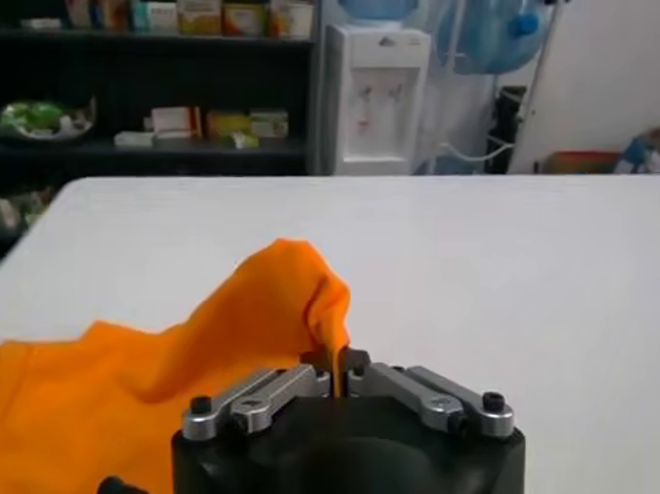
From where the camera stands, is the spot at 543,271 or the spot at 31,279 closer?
the spot at 31,279
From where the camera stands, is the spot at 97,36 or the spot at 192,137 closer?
the spot at 97,36
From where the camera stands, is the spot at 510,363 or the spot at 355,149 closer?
the spot at 510,363
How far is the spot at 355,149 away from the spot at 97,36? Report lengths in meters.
~0.93 m
